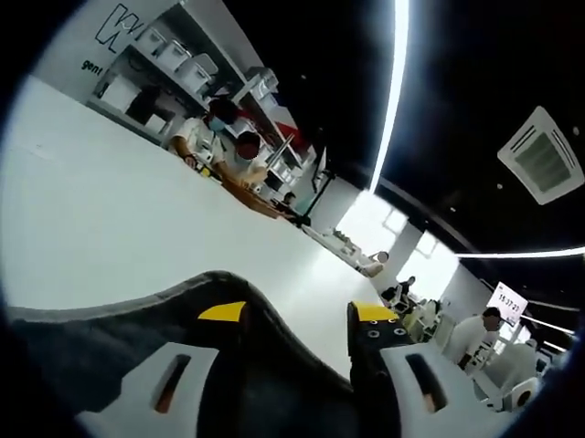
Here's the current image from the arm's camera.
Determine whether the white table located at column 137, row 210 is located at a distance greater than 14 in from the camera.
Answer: No.
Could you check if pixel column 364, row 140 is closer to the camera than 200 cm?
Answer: No.
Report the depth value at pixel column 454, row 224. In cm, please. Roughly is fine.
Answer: 367 cm.
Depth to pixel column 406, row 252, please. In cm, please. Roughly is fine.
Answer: 484 cm.
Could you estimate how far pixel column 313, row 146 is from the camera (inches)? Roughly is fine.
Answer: 190 in.
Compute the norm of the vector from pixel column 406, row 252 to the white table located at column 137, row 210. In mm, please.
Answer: 5826 mm.
